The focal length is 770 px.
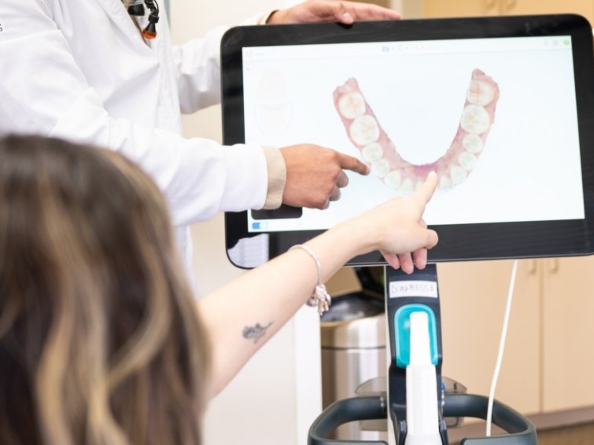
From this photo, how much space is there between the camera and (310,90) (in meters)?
1.08

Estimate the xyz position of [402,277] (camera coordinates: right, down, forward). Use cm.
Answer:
(14, 7, 104)

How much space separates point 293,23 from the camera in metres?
1.17

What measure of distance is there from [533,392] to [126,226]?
2.60m

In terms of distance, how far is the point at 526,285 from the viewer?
280 centimetres

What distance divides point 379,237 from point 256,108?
28cm

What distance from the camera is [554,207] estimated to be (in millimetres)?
1039

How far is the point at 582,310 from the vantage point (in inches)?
113

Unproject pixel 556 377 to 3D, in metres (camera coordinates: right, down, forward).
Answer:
(0.97, 0.58, 2.87)

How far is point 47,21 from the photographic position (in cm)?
104

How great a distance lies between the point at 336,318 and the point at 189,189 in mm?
1165

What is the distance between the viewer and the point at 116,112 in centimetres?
118

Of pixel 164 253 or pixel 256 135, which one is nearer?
pixel 164 253

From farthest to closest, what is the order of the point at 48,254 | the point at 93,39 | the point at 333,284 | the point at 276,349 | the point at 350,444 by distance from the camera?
the point at 333,284 > the point at 276,349 > the point at 93,39 > the point at 350,444 > the point at 48,254

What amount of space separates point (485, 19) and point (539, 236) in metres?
0.30

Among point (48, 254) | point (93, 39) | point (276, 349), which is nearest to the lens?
point (48, 254)

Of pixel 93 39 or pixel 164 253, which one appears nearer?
pixel 164 253

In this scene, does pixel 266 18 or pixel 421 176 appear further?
pixel 266 18

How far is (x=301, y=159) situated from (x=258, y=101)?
11cm

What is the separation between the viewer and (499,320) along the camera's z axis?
9.14ft

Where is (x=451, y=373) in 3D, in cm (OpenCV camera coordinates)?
(55, 54, 276)

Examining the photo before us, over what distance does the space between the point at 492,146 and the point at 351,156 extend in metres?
0.19

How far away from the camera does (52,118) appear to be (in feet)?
3.30
